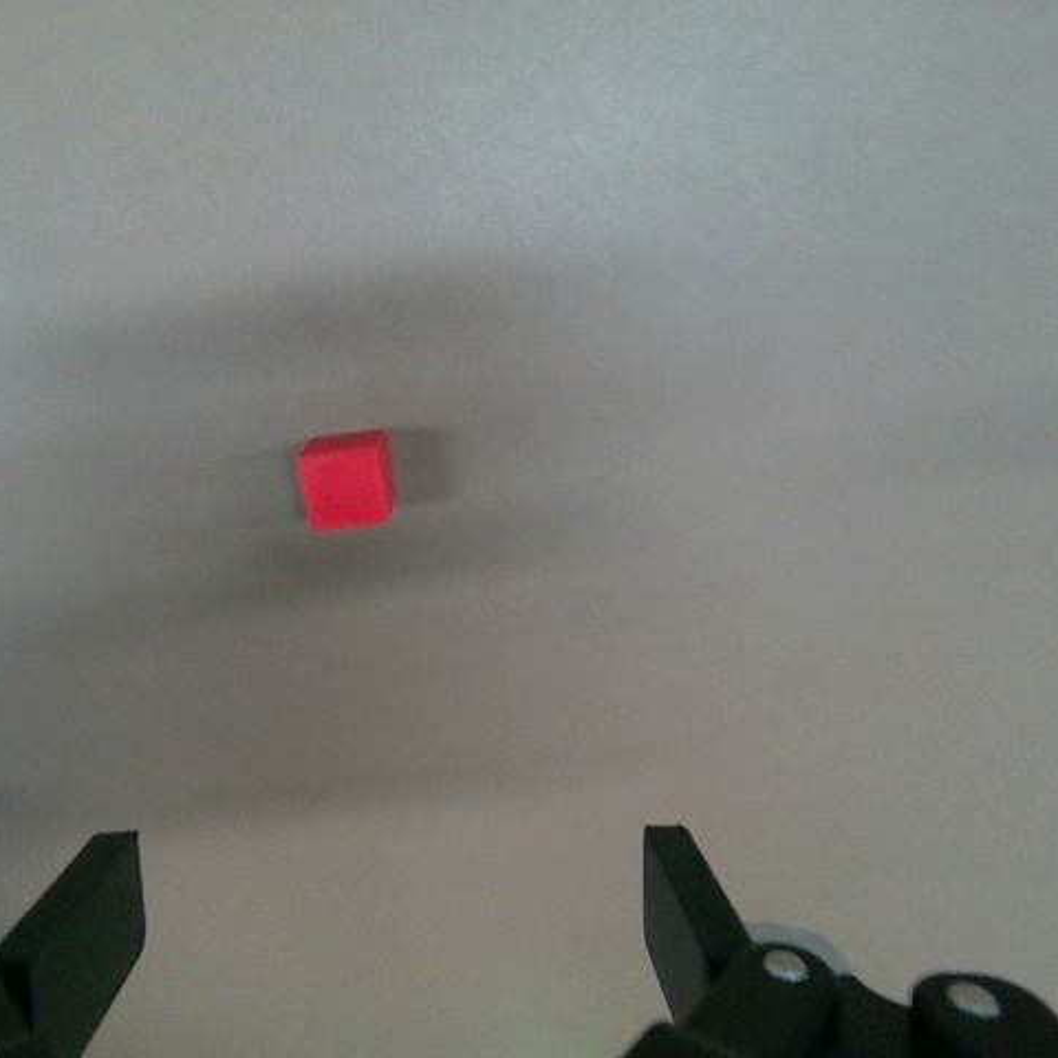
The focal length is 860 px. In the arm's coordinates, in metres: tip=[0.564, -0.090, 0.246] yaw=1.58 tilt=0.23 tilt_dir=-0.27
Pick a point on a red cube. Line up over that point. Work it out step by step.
Red cube: pixel (344, 479)
Where the gripper would land: (456, 480)
Gap right in the image ≈ -0.047 m
Gap up in the image ≈ 0.010 m
Image right, in the arm's axes = (cos(yaw), sin(yaw)) = (cos(1.58), sin(1.58)) = (-0.009, 1.000)
Image up, in the arm's axes = (-sin(yaw), cos(yaw)) = (-1.000, -0.009)
Move = gap right × image right + gap up × image up = -0.047 × (-0.009, 1.000) + 0.010 × (-1.000, -0.009) = (-0.010, -0.047) m
New position = tip + move = (0.564, -0.090) + (-0.010, -0.047) = (0.554, -0.137) m
Distance to move = √((-0.010)² + (-0.047)²) = 0.048 m
Lined up to begin with (within 0.02 m)? 0.048 ≥ 0.02, so no
